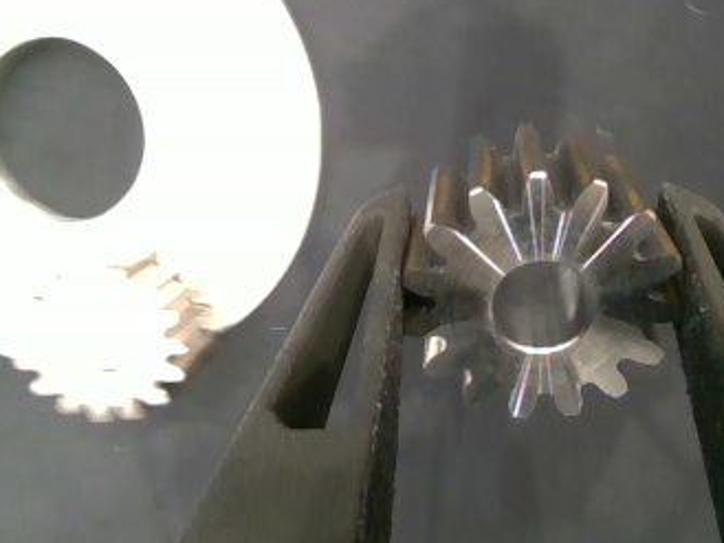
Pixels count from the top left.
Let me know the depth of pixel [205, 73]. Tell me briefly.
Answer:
Looks like 7.7 in.
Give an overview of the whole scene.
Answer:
Two dark gripper fingers reach in from the bottom, with a shiny toothed metal gear between them. To the left, a second gear sits beside a large white rounded piece with a circular hole, both washed out by bright light. Everything is seen against a plain grey surface.
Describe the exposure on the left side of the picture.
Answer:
Heavily overexposed
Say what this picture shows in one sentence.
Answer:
A metal gear with a round central hole sits between two dark gripper fingers, with another gear and a bright white round piece off to the left.
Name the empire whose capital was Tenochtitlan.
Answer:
The Aztec Empire
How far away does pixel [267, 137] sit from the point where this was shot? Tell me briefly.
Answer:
Roughly 7.7 in.
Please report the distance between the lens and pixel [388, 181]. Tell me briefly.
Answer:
Maybe 7.9 in.
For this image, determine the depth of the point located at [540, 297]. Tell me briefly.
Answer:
Looks like 3.9 in.
